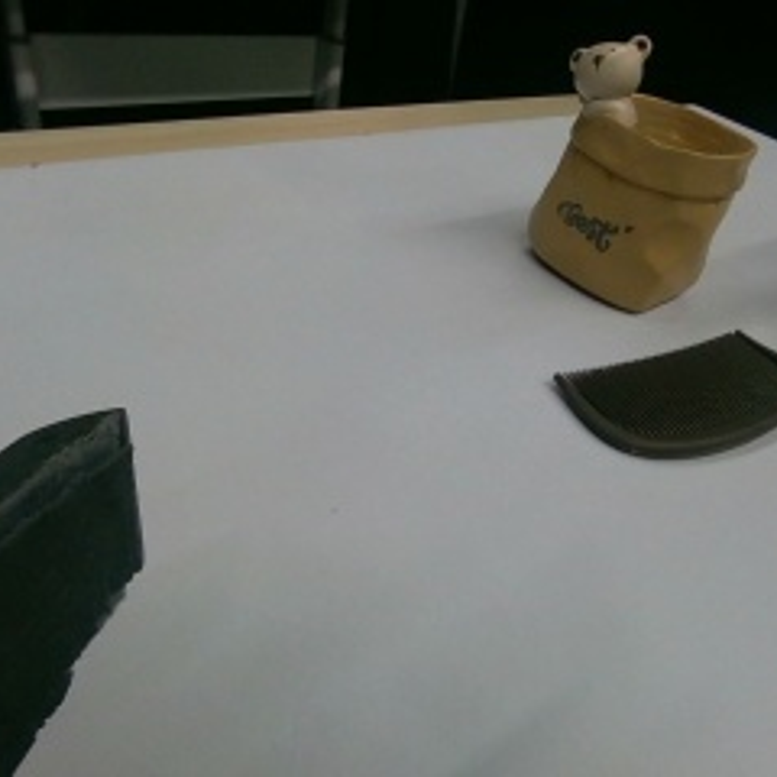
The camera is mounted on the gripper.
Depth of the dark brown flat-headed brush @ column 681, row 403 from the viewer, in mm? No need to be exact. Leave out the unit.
269

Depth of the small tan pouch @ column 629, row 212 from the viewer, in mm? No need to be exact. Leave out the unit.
300

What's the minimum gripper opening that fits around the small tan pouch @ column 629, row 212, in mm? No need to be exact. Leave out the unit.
73

